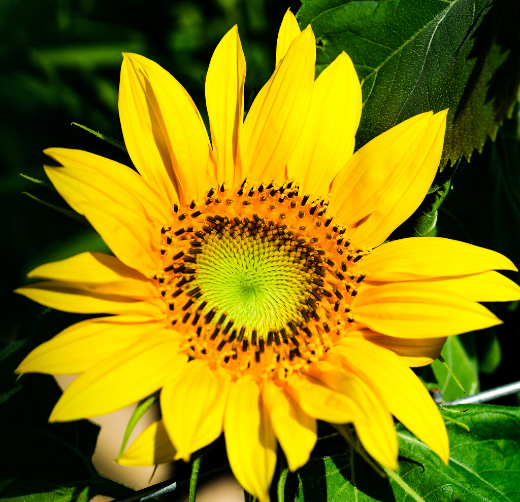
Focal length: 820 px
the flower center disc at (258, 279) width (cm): 6
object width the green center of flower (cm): 4
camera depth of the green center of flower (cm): 27
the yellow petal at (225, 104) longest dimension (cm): 5
